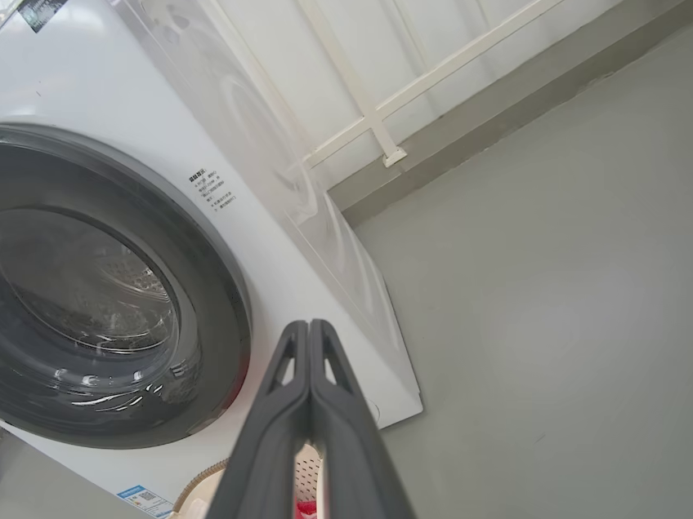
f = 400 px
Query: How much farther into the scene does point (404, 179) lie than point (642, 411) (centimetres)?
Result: about 79.7 centimetres
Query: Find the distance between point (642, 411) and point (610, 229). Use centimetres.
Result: about 36.0 centimetres
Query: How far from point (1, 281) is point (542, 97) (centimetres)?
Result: about 133.0 centimetres
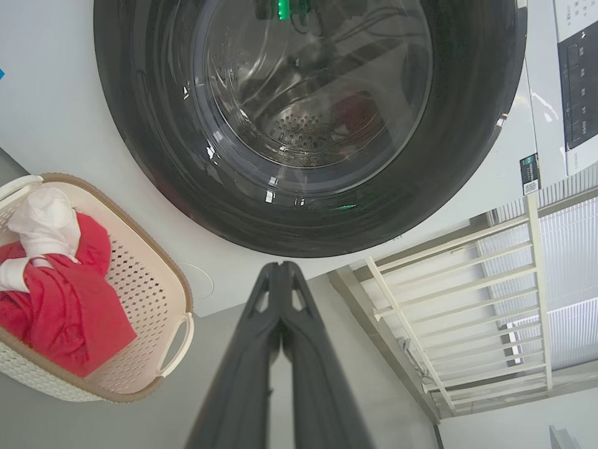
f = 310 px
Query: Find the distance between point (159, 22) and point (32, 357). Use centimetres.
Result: about 38.4 centimetres
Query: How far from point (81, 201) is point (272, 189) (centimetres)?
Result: about 28.8 centimetres
